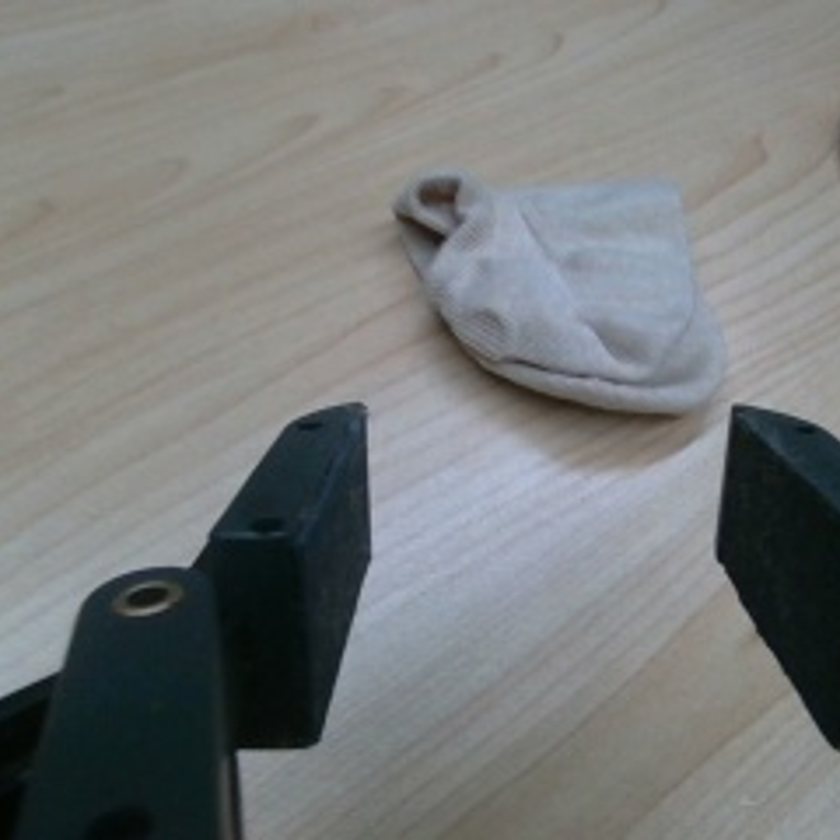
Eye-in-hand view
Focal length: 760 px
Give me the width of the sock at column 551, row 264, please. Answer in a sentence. That'd be about 72 mm.
